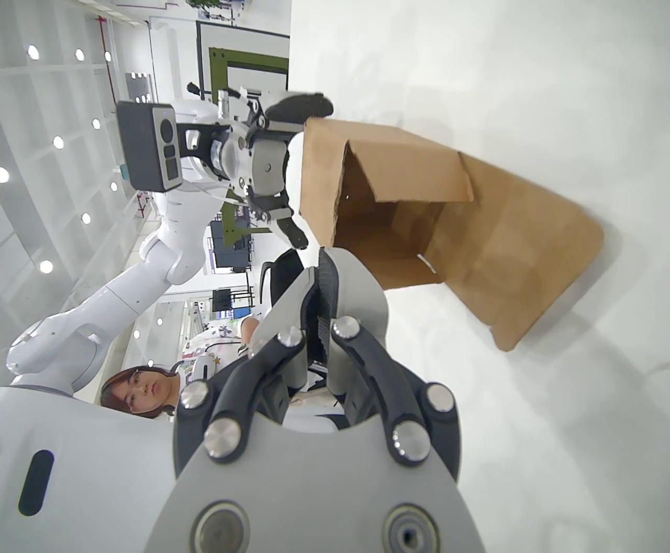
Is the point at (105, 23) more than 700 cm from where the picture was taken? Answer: nope
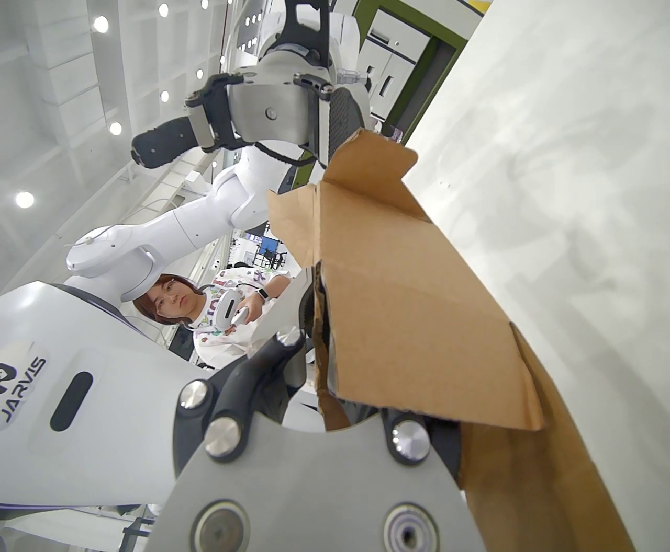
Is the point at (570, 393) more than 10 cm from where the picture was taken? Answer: yep
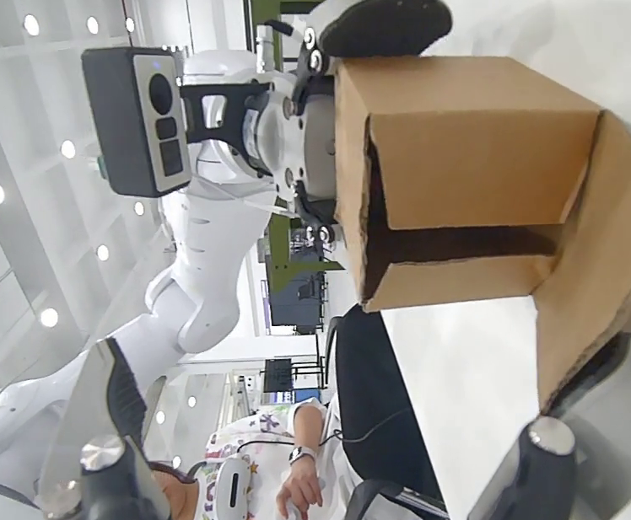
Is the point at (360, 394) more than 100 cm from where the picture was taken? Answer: nope
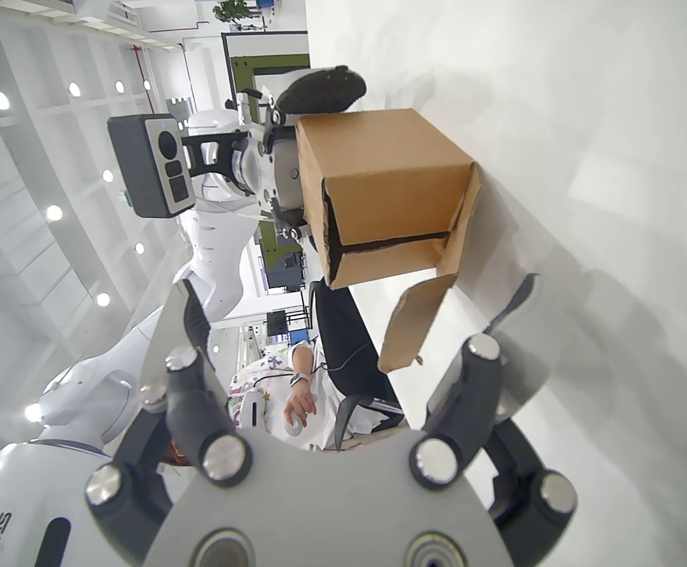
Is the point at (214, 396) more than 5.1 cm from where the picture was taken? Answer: yep
